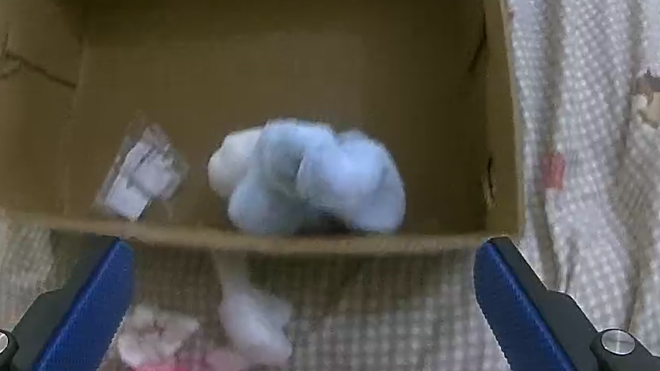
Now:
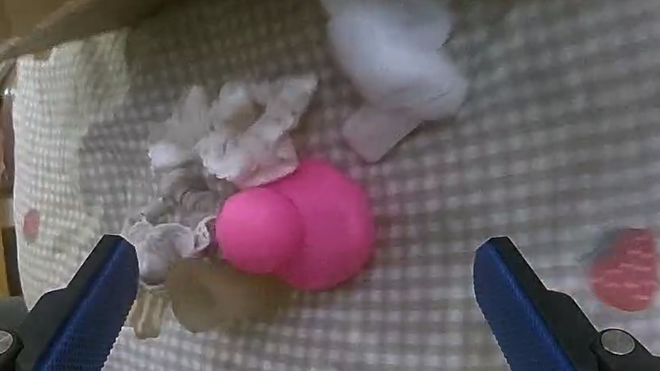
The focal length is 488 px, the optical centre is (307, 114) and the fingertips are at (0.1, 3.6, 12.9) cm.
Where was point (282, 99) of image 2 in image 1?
[175, 329]
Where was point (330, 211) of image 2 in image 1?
out of view
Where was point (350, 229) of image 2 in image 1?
out of view
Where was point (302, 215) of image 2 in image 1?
out of view
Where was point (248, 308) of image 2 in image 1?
out of view
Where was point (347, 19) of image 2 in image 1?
[233, 301]
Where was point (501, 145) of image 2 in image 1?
out of view
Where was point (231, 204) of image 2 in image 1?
out of view
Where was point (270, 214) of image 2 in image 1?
out of view
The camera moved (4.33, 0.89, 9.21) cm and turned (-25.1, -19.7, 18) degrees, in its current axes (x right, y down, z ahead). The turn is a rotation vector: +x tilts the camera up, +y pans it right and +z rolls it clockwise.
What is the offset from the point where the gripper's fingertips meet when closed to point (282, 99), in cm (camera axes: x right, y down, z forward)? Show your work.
Match in image 1: (175, 329)
Lens distortion: too large to triangulate
Estimated depth ~ 15.4 cm
Right of the camera = (x - centre x) * depth / focal length = (282 - 307) * 15.4 / 488 = -0.8 cm
Down from the camera = (y - centre y) * depth / focal length = (99 - 114) * 15.4 / 488 = -0.5 cm
From the fingertips = (right, down, depth) - fingertips = (-0.8, -0.5, 15.4) - (0.1, 3.6, 12.9) = (-0.9, -4.1, 2.5) cm
Between the fingers? no
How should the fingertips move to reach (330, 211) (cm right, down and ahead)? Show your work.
Match in image 1: out of view, so can't triangulate
Estimated depth ~ 14.0 cm
Right of the camera = (x - centre x) * depth / focal length = (330 - 307) * 14.0 / 488 = 0.7 cm
Down from the camera = (y - centre y) * depth / focal length = (211 - 114) * 14.0 / 488 = 2.8 cm
From the fingertips = (right, down, depth) - fingertips = (0.7, 2.8, 14.0) - (0.1, 3.6, 12.9) = (0.6, -0.8, 1.1) cm
Between the fingers? maybe
